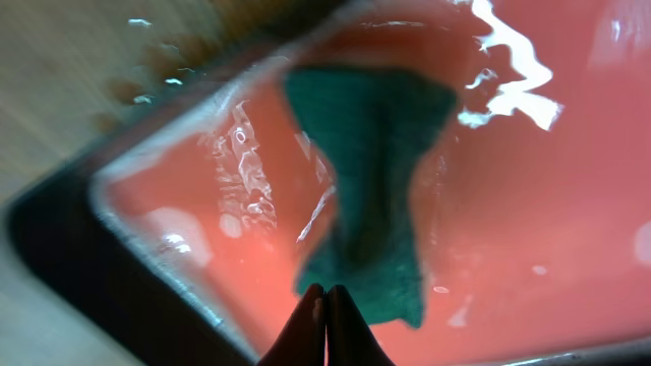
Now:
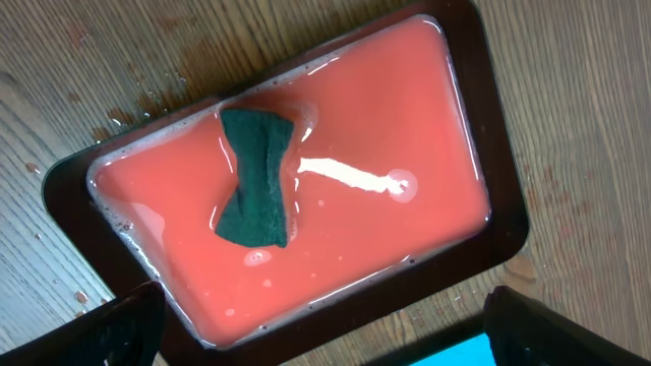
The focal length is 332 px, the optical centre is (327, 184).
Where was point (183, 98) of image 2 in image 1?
[221, 41]
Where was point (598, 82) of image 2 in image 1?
out of view
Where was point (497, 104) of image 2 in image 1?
out of view
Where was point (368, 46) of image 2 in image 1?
out of view
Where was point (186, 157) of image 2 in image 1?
[238, 158]
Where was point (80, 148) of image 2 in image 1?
[90, 143]
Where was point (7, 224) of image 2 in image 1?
hidden
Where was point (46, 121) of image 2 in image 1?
[33, 103]
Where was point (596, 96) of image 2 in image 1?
out of view
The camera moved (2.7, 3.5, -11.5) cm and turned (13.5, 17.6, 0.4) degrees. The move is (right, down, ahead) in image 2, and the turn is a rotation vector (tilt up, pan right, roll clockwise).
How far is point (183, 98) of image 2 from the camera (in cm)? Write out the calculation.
Match in image 1: (221, 41)
Lens distortion: small
Without the rotation = (221, 41) rotated by (-13.5, -17.6, -0.4) degrees = (105, 113)
Shift in x = 105 - 183 = -78 px
Pixels from centre = 105 - 327 = -222 px
Depth = (focal length * move right - pixels from centre * move ahead) / shift = (332 * 2.7 - (-222) * (-11.5)) / (-78) = (896.4 - 2553) / (-78) = -1656.6 / (-78) = 21.2 cm
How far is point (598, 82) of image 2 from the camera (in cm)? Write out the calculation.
Match in image 1: out of view, so can't triangulate
Depth by eye: about 25.4 cm
